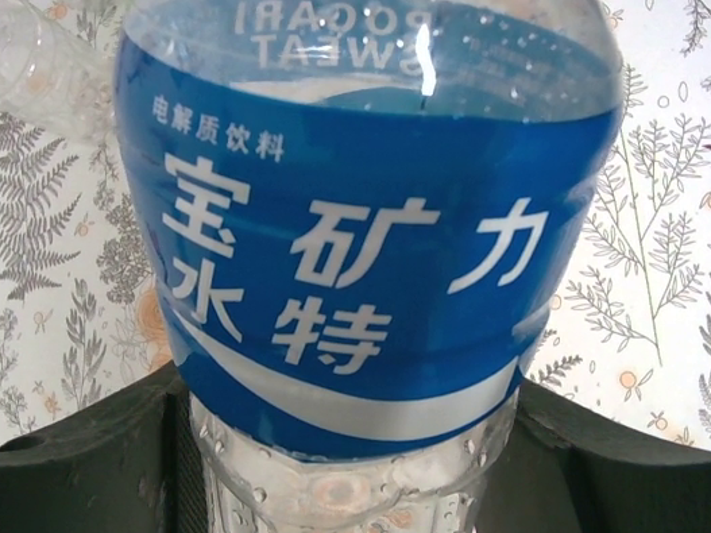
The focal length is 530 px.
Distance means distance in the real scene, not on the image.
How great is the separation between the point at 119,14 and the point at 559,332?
0.379m

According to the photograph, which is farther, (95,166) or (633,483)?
(95,166)

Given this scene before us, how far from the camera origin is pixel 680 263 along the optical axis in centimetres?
29.3

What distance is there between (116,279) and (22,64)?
147 mm

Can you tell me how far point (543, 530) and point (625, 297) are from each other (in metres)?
0.252

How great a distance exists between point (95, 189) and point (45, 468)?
0.366 m

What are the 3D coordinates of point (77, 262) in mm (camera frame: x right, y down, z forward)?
(-203, -3, 377)

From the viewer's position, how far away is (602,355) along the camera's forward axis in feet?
0.975

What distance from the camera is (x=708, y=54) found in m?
0.301

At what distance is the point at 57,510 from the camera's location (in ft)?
0.195

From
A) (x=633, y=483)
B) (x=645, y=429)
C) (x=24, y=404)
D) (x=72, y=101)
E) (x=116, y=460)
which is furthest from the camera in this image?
(x=24, y=404)

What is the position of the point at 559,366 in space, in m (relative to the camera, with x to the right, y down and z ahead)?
(0.115, 0.057, 0.301)

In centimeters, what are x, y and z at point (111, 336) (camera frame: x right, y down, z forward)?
(-17.3, 5.0, 36.5)

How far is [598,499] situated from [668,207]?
28.3 centimetres

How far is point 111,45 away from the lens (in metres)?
0.386

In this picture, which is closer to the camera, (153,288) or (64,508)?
(64,508)

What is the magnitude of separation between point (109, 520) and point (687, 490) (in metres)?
0.071

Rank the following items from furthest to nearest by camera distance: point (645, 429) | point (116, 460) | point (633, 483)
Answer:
point (645, 429) → point (116, 460) → point (633, 483)

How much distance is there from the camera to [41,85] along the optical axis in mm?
313

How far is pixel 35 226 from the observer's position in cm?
38.8

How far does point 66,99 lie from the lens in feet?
1.108

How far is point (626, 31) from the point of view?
311 mm

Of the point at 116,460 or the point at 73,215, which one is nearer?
the point at 116,460
